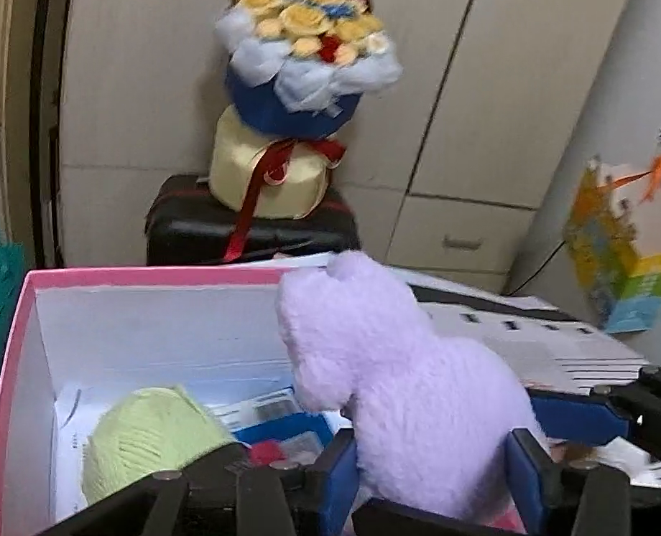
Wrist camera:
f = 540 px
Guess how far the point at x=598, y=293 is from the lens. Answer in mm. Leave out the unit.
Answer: 846
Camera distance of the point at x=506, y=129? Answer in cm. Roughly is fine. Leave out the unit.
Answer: 106
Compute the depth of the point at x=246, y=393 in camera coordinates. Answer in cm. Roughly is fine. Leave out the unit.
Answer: 33
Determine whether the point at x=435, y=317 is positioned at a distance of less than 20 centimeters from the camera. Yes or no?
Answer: no
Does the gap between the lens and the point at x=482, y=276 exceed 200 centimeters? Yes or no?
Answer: no
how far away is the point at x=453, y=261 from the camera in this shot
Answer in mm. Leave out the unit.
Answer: 1246
